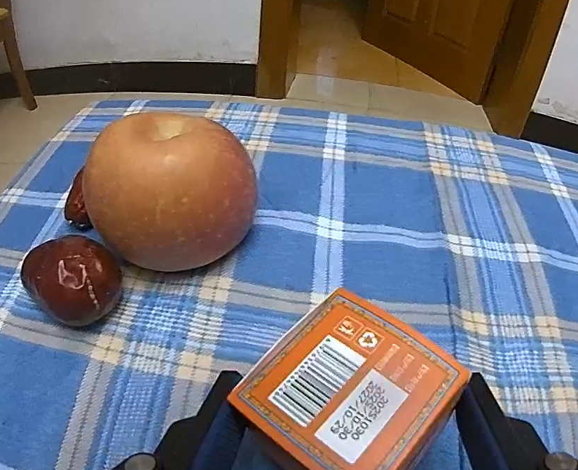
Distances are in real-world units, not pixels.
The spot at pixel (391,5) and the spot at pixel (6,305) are 2.09 metres apart.
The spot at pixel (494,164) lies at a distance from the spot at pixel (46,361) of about 0.28 metres.
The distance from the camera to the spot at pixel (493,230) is 0.22 metres.
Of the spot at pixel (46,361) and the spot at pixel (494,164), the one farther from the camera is the spot at pixel (494,164).
